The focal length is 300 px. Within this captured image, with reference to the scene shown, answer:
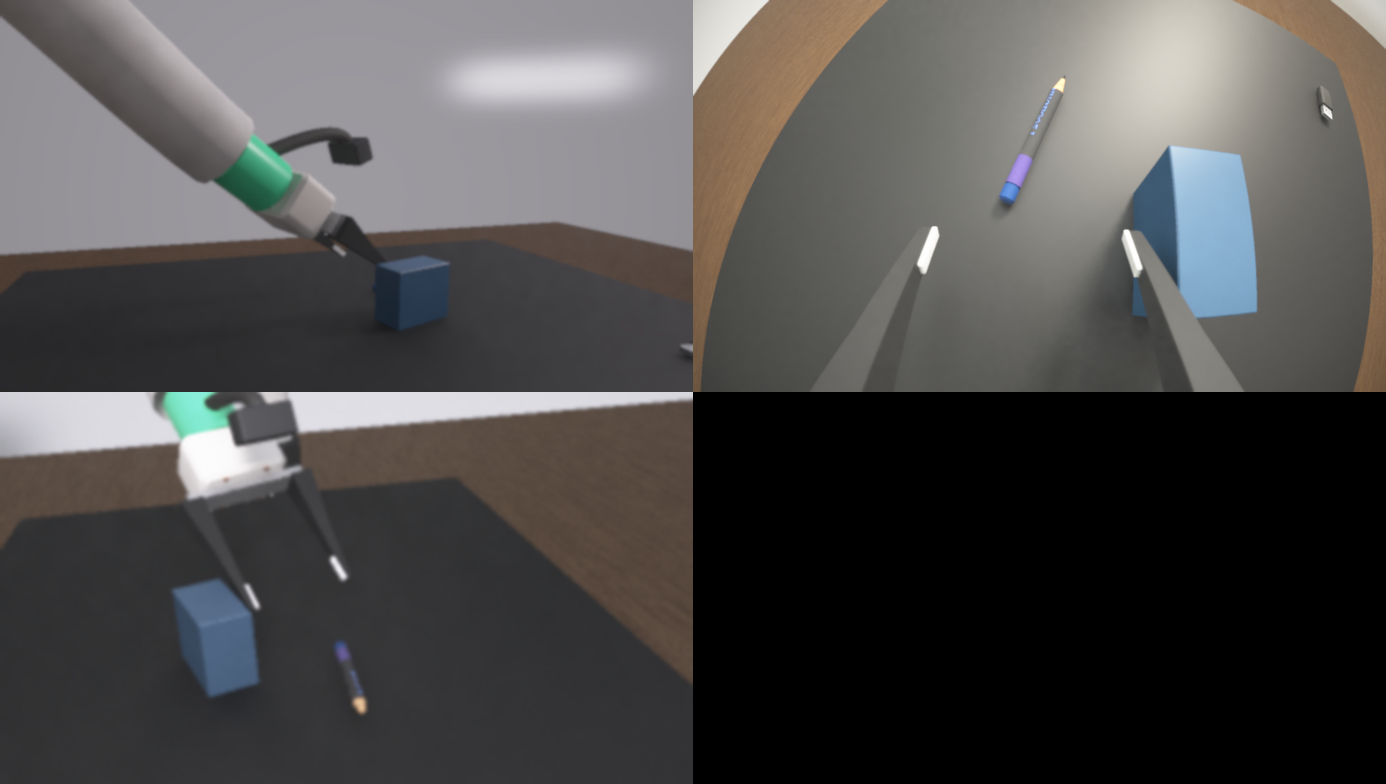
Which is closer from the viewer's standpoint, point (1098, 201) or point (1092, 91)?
point (1098, 201)

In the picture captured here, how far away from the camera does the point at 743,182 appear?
3.731 ft

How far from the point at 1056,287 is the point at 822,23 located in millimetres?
2684

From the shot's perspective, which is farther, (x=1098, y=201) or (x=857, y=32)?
(x=857, y=32)

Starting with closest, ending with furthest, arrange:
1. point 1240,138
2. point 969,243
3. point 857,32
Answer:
1. point 969,243
2. point 1240,138
3. point 857,32

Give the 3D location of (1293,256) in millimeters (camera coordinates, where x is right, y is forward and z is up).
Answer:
(165, 139, -40)

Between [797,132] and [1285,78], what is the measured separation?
432mm

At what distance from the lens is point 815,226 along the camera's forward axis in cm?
15.2

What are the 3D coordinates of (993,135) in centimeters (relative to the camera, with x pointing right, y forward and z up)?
(-2.7, 17.1, 3.6)

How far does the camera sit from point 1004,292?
140mm

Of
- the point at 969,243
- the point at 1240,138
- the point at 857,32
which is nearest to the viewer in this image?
the point at 969,243

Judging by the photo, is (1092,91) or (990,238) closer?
(990,238)

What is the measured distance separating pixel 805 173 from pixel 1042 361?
20.0cm

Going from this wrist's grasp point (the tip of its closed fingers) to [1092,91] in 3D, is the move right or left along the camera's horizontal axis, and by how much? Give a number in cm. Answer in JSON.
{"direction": "right", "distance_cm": 3.8}

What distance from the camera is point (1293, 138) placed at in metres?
0.170

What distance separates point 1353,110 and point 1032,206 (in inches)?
108.34

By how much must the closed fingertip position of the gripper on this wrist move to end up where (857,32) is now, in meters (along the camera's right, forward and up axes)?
(-0.173, 0.111, 0.172)

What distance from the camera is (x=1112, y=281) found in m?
0.141

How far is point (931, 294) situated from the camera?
0.457ft

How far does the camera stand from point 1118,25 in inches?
8.15

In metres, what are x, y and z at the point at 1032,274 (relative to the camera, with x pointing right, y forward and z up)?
(-0.003, 0.143, -0.039)

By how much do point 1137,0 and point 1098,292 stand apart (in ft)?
0.826

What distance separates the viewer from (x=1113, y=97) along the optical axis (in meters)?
0.180

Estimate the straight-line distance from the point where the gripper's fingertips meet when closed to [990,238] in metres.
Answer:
0.047

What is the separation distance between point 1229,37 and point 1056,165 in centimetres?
21.7

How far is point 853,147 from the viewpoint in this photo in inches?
6.76
